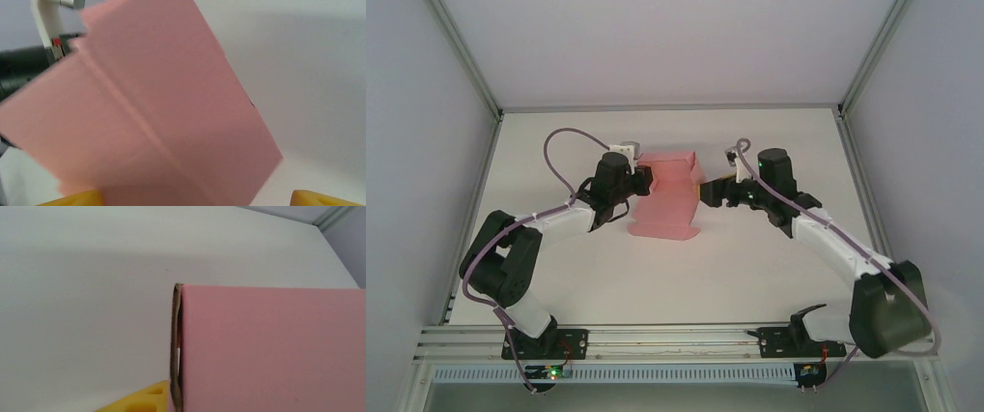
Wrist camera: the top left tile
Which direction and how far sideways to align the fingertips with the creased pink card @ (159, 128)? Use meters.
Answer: left: 0.015 m
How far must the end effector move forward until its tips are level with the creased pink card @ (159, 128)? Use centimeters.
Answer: around 1.0 cm
